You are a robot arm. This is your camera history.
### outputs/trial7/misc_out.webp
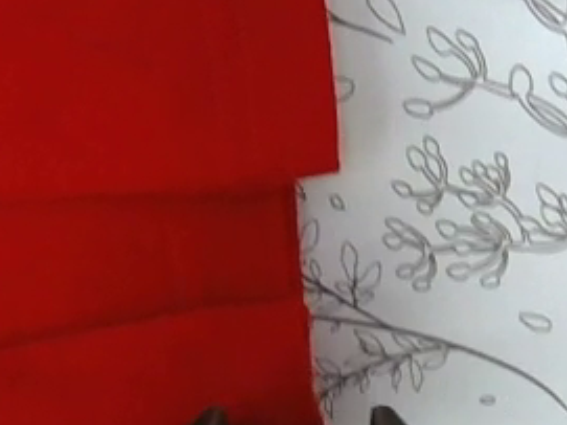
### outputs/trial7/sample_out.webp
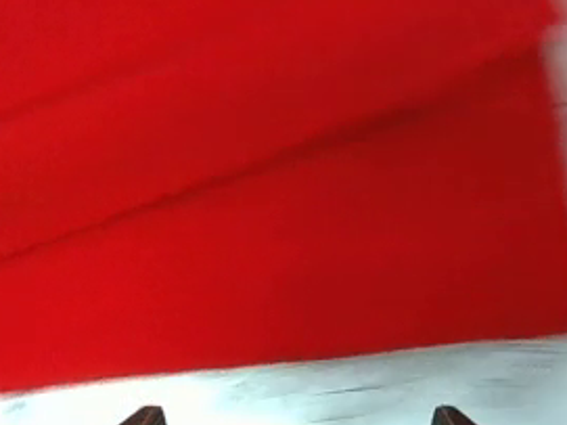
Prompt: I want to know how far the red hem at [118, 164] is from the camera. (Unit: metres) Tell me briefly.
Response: 0.217 m.

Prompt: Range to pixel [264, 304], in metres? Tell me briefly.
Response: 0.207 m or so.

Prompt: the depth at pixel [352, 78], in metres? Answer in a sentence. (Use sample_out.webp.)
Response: I'd say 0.194 m.

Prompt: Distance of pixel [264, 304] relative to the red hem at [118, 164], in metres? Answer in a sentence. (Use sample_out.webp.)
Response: It comes to 0.053 m.

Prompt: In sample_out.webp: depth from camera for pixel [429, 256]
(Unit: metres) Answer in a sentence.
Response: It's roughly 0.192 m from the lens.

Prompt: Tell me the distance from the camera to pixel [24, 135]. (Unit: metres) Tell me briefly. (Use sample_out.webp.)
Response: Around 0.226 m.

